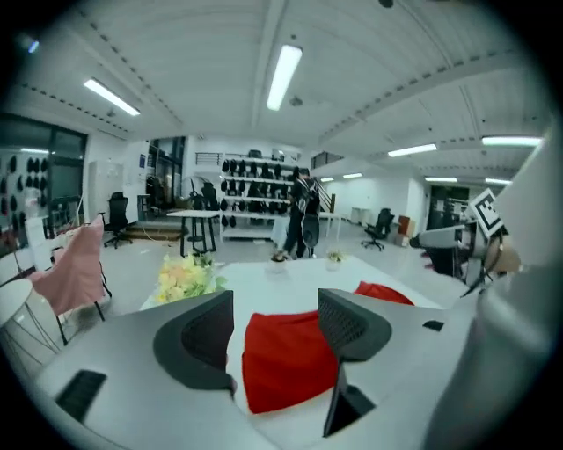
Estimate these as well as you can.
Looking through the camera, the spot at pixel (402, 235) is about 3.49 metres away.
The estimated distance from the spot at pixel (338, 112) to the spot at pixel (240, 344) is 3.39 metres.
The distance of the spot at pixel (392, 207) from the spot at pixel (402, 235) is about 1.22 metres.
